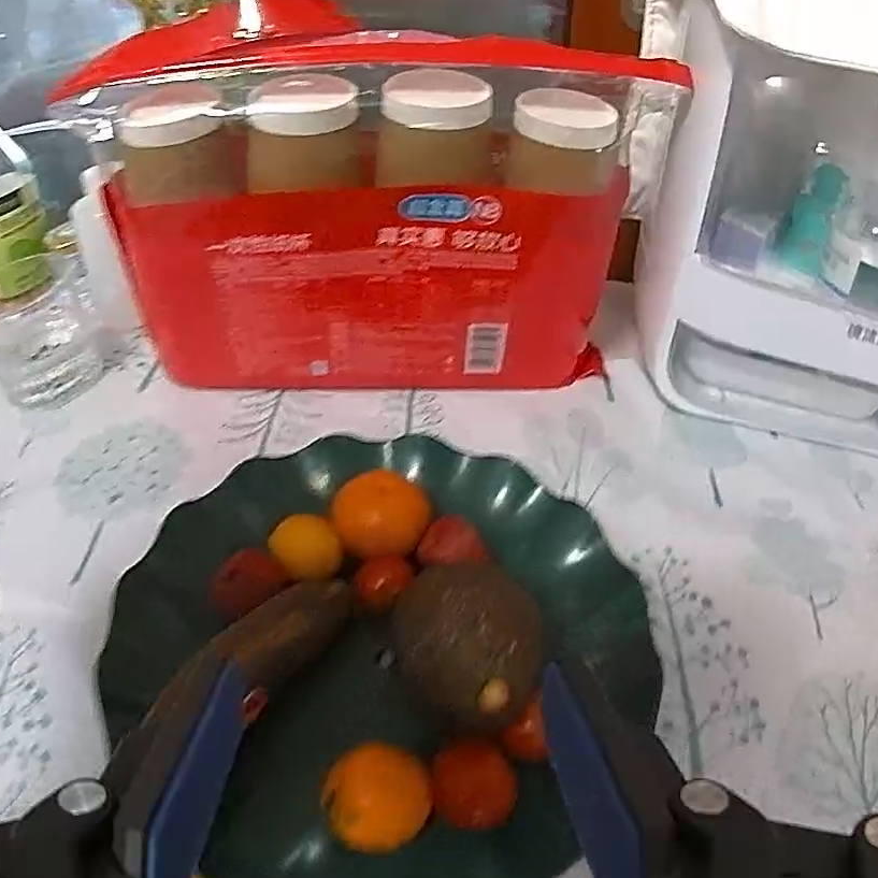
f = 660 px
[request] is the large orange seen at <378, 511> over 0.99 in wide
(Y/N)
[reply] Y
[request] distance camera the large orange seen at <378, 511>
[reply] 11.9 in
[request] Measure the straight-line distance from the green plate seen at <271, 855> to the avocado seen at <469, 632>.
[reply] 4.5 in
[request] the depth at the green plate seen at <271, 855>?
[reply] 8.7 in
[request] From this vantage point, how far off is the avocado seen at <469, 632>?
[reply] 9.0 in
